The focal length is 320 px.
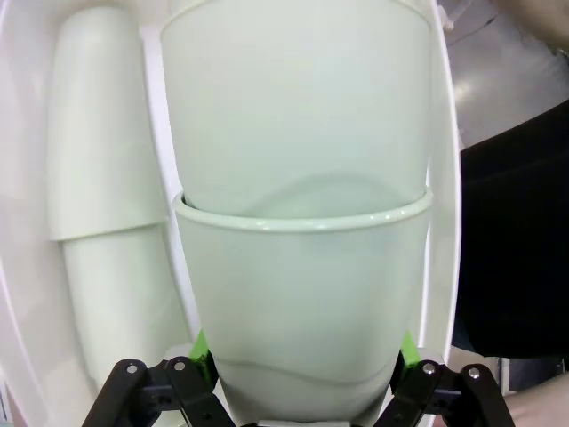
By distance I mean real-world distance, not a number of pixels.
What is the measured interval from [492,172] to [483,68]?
2.358m

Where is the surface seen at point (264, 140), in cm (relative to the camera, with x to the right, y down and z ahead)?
(-0.4, -1.6, 5.8)

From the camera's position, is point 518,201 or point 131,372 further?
point 518,201

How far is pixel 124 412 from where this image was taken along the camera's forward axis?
7.5cm

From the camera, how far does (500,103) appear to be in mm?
1945

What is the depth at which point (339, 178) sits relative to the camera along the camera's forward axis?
60mm

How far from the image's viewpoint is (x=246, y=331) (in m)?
0.077

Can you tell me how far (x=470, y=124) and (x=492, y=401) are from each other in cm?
220.9

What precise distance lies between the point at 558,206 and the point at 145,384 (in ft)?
1.453

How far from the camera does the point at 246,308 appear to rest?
0.241 ft

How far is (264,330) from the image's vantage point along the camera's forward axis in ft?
0.246

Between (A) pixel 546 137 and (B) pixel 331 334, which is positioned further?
(A) pixel 546 137

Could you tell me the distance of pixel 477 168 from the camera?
455mm

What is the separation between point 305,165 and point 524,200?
1.407 ft

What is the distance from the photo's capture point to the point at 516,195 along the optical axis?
1.178 feet

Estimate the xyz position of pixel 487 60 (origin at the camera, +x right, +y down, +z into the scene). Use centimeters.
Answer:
(164.1, -133.0, 197.1)

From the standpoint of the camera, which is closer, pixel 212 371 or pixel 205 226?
pixel 205 226

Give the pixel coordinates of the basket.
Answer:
(22, 294)
